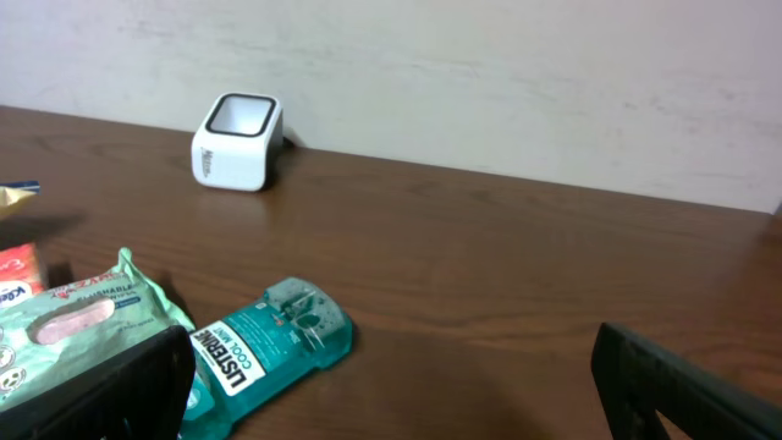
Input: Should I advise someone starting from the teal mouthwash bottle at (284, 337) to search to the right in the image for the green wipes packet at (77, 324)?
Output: no
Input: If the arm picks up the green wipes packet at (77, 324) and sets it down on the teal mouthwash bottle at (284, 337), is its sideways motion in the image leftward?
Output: no
